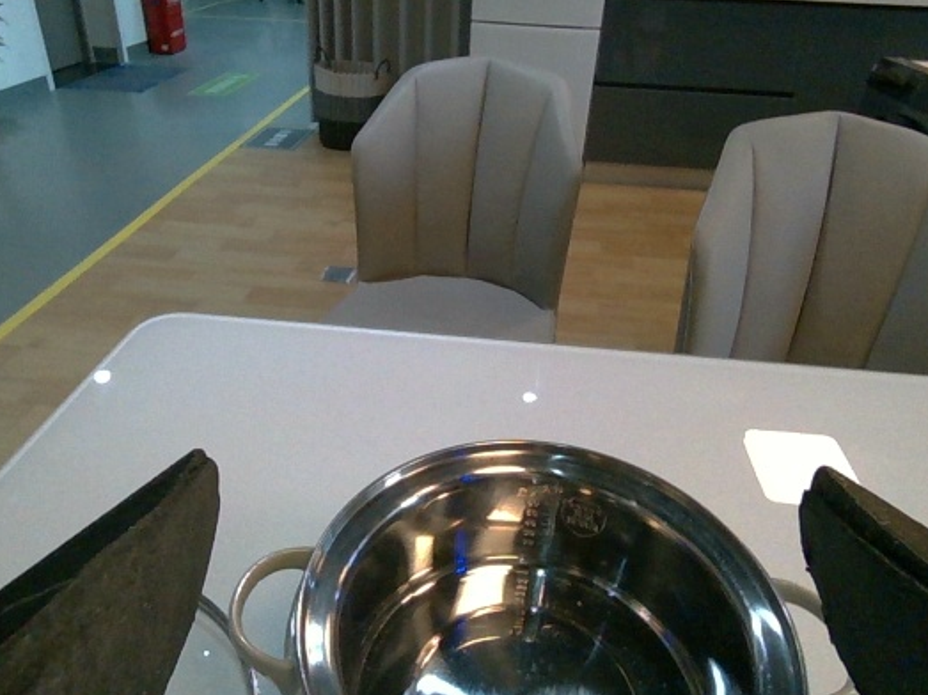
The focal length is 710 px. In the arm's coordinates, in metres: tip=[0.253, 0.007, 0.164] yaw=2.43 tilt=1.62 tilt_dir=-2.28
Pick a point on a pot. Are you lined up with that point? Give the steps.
Pot: at (511, 593)
Where the gripper would land, going straight down: below the image
Offset right in the image ≈ 0.044 m
Offset up in the image ≈ 0.234 m
Image right, in the arm's axes = (cos(yaw), sin(yaw)) = (cos(2.43), sin(2.43)) = (-0.757, 0.653)
Image up, in the arm's axes = (-sin(yaw), cos(yaw)) = (-0.653, -0.757)
Move = offset right · image right + offset up · image up = 0.044 · (-0.757, 0.653) + 0.234 · (-0.653, -0.757) = (-0.186, -0.148) m
Target = tip + move = (0.253, 0.007) + (-0.186, -0.148) = (0.067, -0.141) m
Length of the move = √((-0.186)² + (-0.148)²) = 0.238 m
Lined up (within 0.02 m)? 0.238 ≥ 0.02, so no
